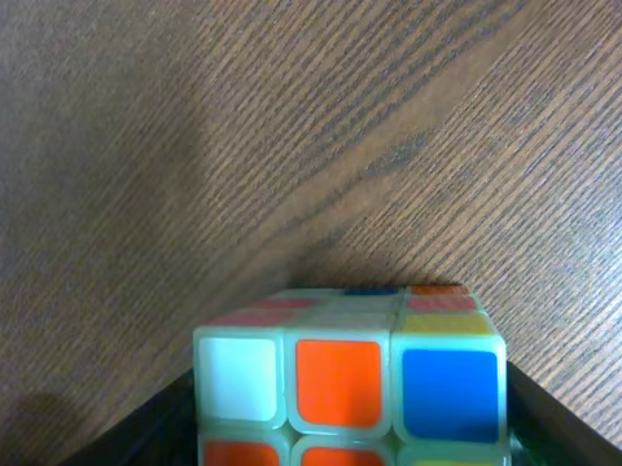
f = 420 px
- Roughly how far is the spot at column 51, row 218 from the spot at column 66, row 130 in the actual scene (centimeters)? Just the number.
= 3.2
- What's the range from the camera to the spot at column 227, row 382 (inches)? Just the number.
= 3.0
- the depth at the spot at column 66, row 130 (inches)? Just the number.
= 6.1
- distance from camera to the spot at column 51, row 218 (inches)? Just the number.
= 6.2
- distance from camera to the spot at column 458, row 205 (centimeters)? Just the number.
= 12.0
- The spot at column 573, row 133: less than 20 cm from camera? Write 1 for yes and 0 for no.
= 1
